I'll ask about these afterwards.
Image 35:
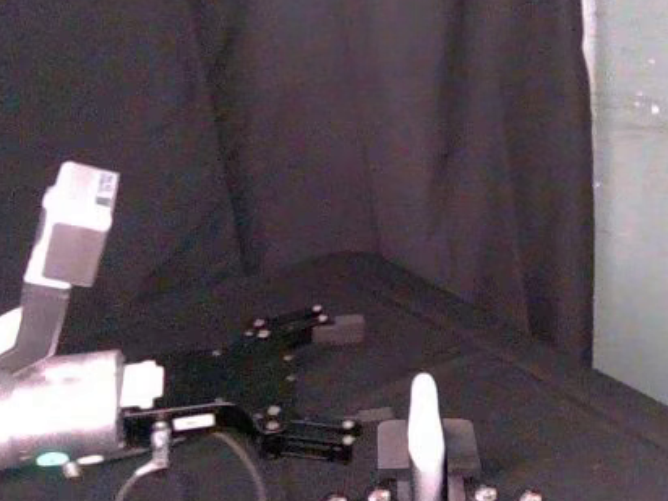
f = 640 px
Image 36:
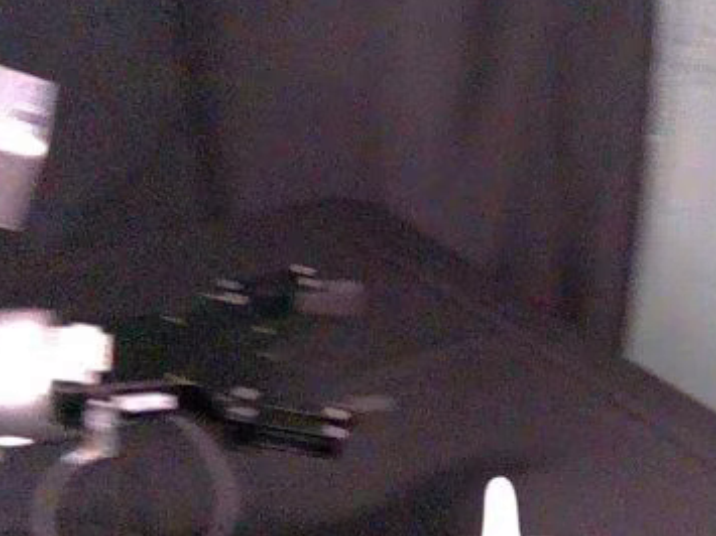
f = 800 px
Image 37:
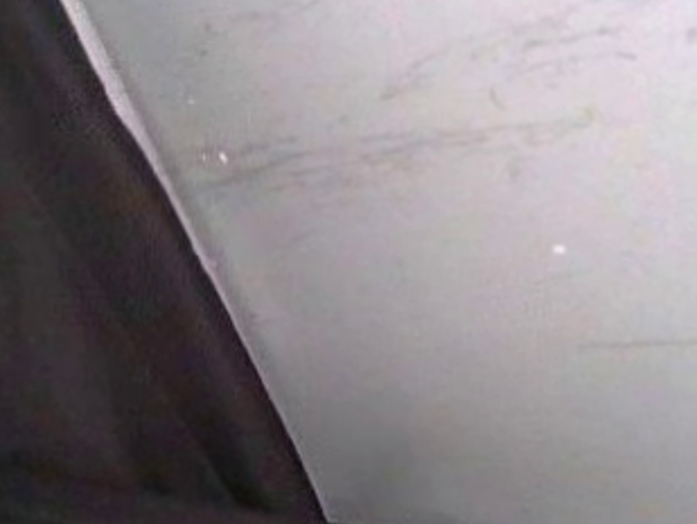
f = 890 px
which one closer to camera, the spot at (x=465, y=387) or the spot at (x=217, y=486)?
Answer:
spot at (x=465, y=387)
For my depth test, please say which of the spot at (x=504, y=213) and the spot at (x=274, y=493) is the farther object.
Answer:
spot at (x=274, y=493)
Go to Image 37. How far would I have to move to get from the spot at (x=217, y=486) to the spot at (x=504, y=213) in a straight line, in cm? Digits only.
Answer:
48.6
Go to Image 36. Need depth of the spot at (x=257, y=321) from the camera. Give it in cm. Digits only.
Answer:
40.8
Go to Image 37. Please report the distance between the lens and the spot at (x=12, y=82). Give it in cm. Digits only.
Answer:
87.1
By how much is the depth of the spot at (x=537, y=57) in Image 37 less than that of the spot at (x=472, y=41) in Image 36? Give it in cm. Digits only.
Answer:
16.1
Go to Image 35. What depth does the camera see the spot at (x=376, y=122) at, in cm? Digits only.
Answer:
83.2
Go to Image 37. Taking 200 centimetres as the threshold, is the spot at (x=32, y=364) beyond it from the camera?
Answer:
Nope.
